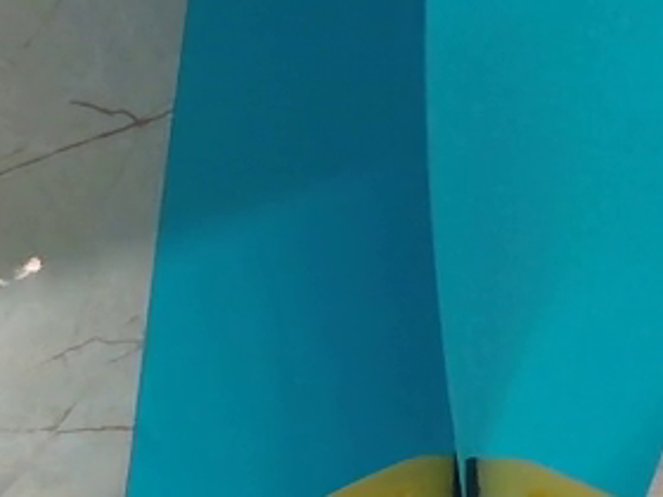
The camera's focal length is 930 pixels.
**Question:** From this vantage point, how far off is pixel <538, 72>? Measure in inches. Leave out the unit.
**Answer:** 5.5

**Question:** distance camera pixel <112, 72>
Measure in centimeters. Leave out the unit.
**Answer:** 10.2

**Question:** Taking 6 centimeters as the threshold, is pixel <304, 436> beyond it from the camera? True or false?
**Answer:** True

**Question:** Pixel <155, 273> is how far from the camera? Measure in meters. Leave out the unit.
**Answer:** 0.116

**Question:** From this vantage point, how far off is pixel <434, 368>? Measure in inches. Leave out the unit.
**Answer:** 6.1

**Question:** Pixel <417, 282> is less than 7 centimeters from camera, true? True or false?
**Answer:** False

